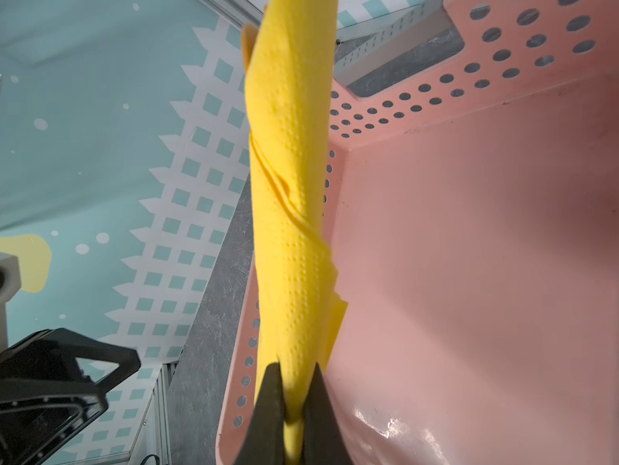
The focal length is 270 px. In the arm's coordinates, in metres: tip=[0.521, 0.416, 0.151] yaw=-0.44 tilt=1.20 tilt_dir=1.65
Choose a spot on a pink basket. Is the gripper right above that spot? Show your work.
Pink basket: pixel (496, 192)
Spot straight below the gripper: (450, 378)
Gap right in the picture ~ 0.056 m
Gap up in the picture ~ 0.097 m
Picture right, in the arm's axes = (cos(yaw), sin(yaw)) = (cos(-0.44), sin(-0.44)) = (0.905, -0.426)
Picture up, in the arm's axes = (-sin(yaw), cos(yaw)) = (0.426, 0.905)
Move = gap right * picture right + gap up * picture up = 0.056 * (0.905, -0.426) + 0.097 * (0.426, 0.905) = (0.092, 0.064) m
New position = tip + move = (0.521, 0.416) + (0.092, 0.064) = (0.613, 0.480) m
Length of the move = sqrt(0.092**2 + 0.064**2) = 0.112 m
Lined up (within 0.02 m)? 0.112 >= 0.02, so no
